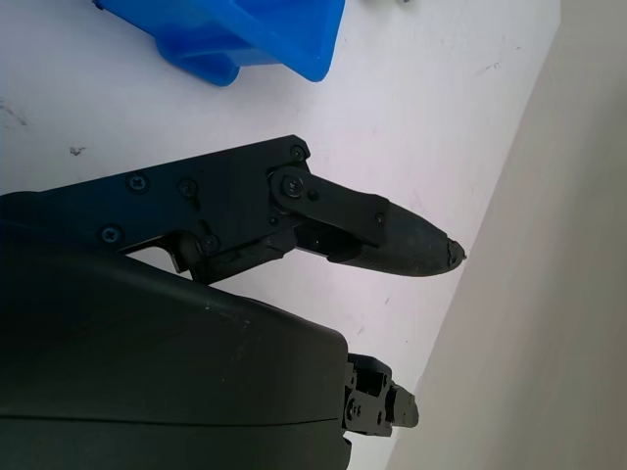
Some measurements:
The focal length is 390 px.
Which is farther out, pixel x=167, y=218 or pixel x=564, y=36? Answer in a sentence. Pixel x=564, y=36 is further.
What is the depth value of pixel x=196, y=105 (millimeters)? Answer in a sentence. The depth is 201 millimeters.
Could you check if pixel x=138, y=81 is closer to the camera than 400 millimeters? yes
Can you see whether pixel x=610, y=237 or pixel x=114, y=242 is farther from the camera? Answer in a sentence. That's pixel x=610, y=237.
